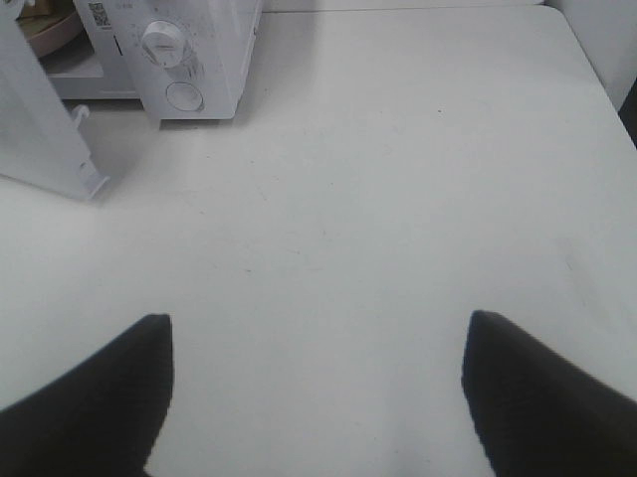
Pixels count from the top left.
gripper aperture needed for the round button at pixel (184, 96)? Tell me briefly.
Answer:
The round button at pixel (184, 96) is approximately 3.6 cm in width.
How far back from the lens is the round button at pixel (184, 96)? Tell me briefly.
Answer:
The range from the camera to the round button at pixel (184, 96) is 50.1 cm.
